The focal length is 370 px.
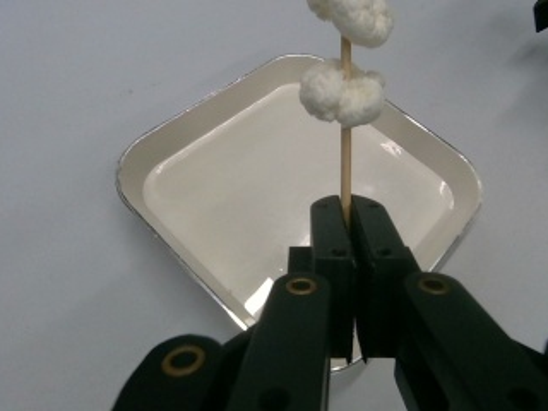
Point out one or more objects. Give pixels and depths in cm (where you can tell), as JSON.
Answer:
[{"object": "thin wooden skewer", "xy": [346, 161]}, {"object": "white tray", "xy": [225, 187], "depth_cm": 20.4}]

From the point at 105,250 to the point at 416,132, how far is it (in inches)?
7.09

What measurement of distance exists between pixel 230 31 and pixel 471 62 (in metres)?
0.188

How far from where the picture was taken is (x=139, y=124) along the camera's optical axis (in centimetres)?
22.5

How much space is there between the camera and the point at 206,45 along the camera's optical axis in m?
0.266

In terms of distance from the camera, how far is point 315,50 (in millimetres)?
273

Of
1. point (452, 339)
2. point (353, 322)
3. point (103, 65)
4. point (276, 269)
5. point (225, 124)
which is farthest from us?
point (103, 65)

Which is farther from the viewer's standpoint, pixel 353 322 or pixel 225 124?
pixel 225 124

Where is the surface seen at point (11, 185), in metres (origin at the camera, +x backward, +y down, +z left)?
(-0.199, -0.010, 0.133)

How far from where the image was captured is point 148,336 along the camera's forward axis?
0.165 metres

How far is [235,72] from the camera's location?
0.832 ft

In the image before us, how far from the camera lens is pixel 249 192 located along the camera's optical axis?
20.3 centimetres

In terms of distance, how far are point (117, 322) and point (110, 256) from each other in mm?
33

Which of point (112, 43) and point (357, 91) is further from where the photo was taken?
point (112, 43)

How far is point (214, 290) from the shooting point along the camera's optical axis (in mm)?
171

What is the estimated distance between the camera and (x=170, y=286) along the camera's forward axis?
0.177 metres

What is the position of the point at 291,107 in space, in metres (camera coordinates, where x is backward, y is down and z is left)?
(-0.237, -0.063, -0.012)

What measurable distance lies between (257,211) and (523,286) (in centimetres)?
14.6
